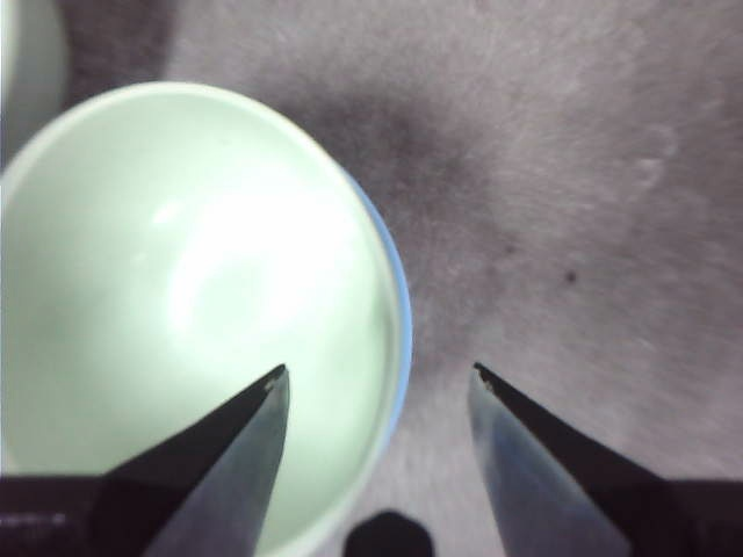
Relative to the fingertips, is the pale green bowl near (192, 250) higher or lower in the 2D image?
Higher
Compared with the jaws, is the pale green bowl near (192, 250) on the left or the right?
Left
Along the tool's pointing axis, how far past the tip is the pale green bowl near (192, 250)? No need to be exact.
3 inches
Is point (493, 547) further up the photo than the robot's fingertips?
No
